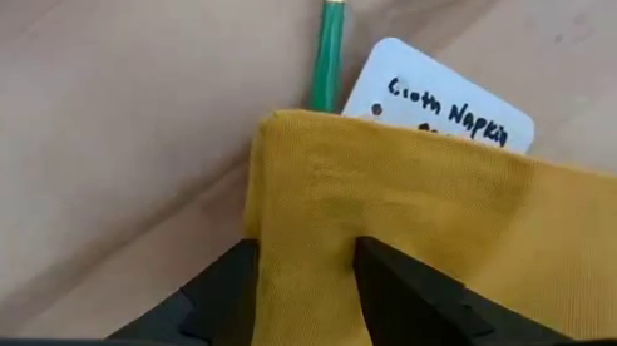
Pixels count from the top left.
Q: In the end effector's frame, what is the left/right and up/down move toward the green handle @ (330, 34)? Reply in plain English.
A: The alignment correction needed for the green handle @ (330, 34) in the gripper frame is 0.006 meters right and 0.057 meters up.
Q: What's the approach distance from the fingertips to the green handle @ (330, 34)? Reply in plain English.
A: Along where the gripper points, the separation between its tips and the green handle @ (330, 34) is 0.011 meters.
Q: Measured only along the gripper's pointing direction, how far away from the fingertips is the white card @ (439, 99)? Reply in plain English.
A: Only counting the approach direction, the white card @ (439, 99) is forward of the fingertip plane by 0.007 meters.
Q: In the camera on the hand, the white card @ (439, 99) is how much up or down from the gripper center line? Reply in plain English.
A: The TCP, moving up or down in the tool frame to center on the white card @ (439, 99), needs to go 0.041 meters up.
